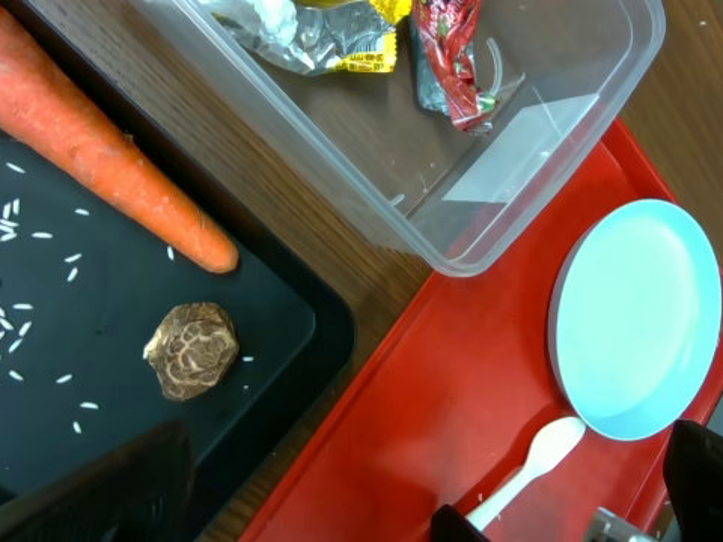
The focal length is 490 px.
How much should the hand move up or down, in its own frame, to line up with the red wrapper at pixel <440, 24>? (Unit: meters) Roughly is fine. Up 0.08 m.
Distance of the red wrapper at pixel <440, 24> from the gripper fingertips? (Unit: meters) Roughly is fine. 0.26 m.
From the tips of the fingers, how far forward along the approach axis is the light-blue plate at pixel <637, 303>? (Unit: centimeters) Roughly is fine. 27 cm.
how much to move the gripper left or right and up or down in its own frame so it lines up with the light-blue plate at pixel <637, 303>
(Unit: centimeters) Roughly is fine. Right 17 cm, down 12 cm.
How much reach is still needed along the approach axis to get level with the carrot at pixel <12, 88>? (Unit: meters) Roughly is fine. 0.12 m.
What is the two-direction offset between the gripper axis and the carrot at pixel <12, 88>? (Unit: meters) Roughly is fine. Left 0.15 m, up 0.05 m.
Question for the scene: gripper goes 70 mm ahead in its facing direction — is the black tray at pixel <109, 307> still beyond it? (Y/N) Y.
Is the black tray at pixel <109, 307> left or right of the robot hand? Left.
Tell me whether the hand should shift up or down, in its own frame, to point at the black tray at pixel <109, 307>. Down.
